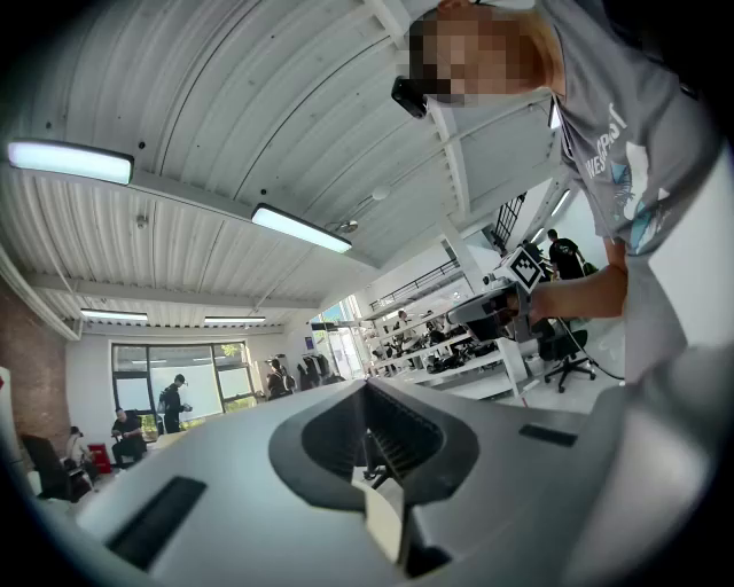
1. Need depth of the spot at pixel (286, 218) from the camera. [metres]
Around 1.396 m.
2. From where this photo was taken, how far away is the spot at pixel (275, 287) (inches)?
Around 123.2 in.
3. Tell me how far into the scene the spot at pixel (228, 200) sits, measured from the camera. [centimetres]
Around 130.8 cm.
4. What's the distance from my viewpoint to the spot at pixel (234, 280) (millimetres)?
Around 2477 mm.
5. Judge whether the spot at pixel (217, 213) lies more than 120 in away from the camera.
No.
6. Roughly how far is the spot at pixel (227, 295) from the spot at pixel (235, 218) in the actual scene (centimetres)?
Around 211.9 cm.
